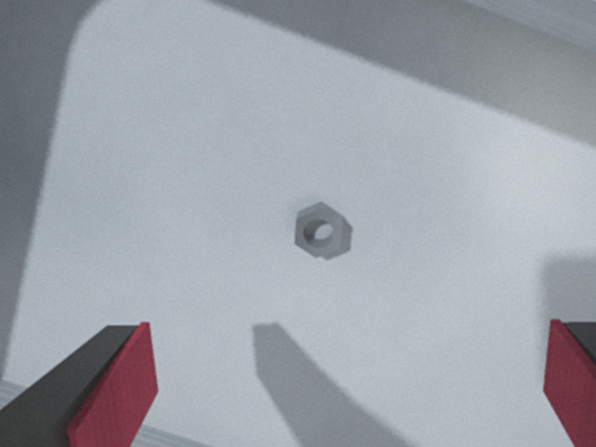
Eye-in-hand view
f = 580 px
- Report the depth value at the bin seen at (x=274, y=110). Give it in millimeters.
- I'd estimate 156 mm.
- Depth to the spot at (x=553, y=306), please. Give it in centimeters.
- That's 16.9 cm.
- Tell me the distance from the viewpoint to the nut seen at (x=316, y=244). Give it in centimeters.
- Roughly 16.3 cm.
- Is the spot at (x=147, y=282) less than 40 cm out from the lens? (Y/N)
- Y
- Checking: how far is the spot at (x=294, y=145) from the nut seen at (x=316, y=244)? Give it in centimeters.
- About 2.8 cm apart.
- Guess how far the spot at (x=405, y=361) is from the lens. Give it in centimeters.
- 17.9 cm.
